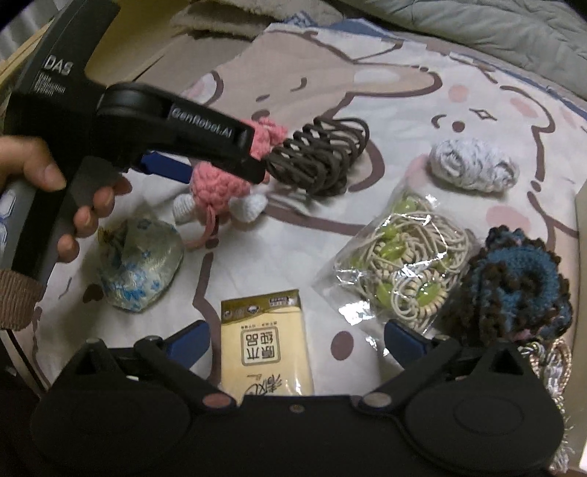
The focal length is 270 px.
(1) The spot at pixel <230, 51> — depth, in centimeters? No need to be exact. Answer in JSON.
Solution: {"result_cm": 47}
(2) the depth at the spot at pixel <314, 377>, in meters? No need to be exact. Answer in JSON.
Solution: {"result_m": 0.16}
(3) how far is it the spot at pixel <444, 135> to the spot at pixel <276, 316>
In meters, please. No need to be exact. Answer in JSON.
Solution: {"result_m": 0.24}
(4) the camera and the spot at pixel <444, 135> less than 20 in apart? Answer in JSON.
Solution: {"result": true}
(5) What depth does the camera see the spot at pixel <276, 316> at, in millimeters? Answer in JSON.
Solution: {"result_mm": 162}
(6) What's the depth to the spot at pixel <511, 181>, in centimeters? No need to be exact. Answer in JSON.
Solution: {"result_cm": 18}
